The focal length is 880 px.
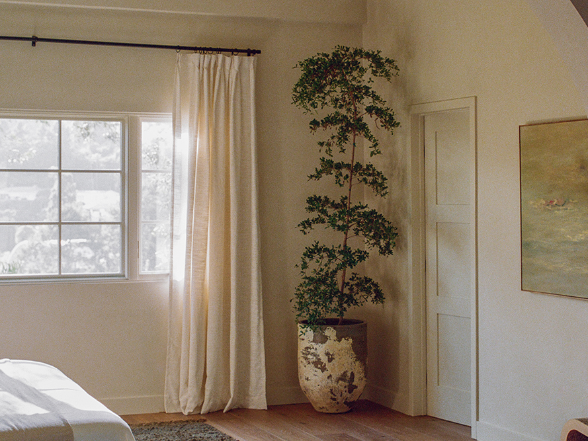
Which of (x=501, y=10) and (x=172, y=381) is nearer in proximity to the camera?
(x=501, y=10)

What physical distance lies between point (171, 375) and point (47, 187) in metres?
1.56

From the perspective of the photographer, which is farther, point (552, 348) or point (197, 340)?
point (197, 340)

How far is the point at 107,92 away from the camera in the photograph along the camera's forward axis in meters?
6.14

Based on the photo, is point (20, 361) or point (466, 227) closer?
point (20, 361)

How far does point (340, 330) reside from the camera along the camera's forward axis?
19.6 feet

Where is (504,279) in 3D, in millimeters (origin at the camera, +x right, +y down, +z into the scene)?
(1251, 350, 5166)

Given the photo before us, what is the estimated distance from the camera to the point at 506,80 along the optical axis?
5105 millimetres

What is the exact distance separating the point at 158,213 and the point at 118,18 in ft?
4.56

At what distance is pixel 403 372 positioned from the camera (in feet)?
20.1

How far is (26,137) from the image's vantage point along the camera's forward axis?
6055 millimetres

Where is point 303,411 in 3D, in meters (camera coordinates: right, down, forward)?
(0.07, 1.36, 6.24)

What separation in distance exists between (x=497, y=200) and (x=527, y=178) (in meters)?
0.33

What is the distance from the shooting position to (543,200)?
15.7 ft

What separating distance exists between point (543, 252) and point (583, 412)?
88 centimetres

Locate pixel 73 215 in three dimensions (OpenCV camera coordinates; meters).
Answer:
(-1.53, -0.03, 6.17)

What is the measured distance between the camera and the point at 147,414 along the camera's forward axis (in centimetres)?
614

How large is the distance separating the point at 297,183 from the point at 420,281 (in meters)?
1.23

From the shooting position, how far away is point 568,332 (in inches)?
184

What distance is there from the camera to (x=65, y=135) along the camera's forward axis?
20.1 feet

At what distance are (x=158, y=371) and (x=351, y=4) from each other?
3.04m
